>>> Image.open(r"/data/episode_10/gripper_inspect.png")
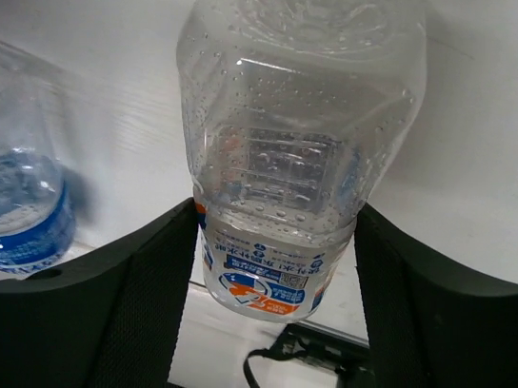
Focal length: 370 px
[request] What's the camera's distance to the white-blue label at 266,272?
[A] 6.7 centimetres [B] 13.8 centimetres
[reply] [B]
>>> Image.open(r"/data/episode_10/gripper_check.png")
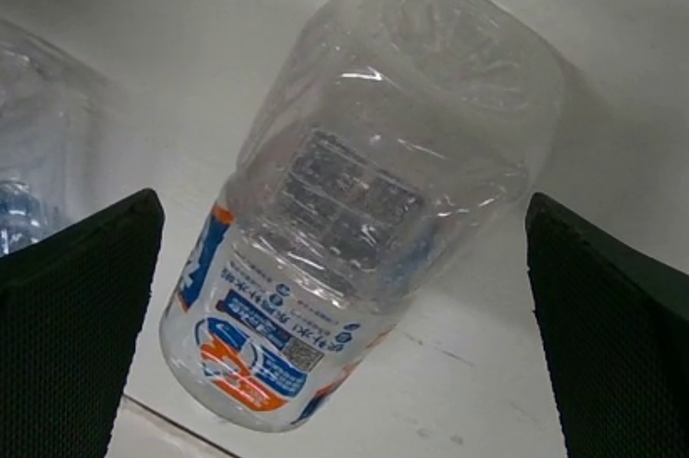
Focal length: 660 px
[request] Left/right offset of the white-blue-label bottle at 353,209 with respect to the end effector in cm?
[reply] right: 0.2 centimetres
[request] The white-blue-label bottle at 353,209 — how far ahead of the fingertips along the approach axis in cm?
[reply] 1.1 centimetres
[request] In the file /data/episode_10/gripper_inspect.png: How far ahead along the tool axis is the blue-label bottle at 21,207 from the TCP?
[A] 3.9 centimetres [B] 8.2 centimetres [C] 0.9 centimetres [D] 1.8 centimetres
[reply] [A]
